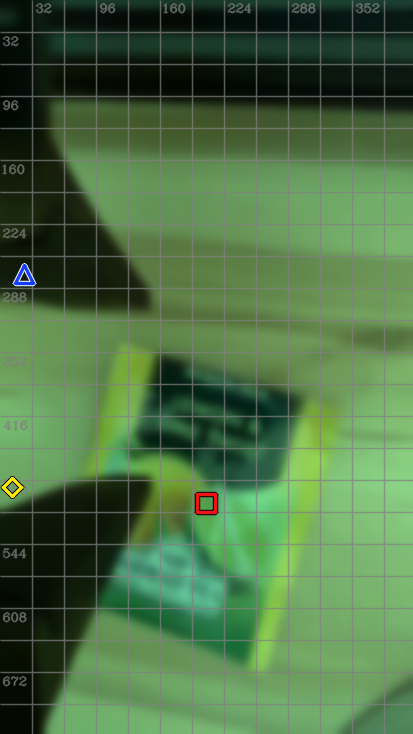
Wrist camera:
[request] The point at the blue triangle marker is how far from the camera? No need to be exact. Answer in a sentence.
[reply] The distance between the lens and the point at the blue triangle marker is 7 cm.
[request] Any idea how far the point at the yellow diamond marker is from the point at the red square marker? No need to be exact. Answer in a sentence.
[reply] The vector from the point at the yellow diamond marker to the point at the red square marker has a length of 6 cm.
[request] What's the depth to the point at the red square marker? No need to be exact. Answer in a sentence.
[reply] Looking through the camera, the point at the red square marker is about 12 cm away.
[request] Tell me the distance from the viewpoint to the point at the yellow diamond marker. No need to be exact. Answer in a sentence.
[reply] The distance from the camera to the point at the yellow diamond marker comes out to 13 cm.
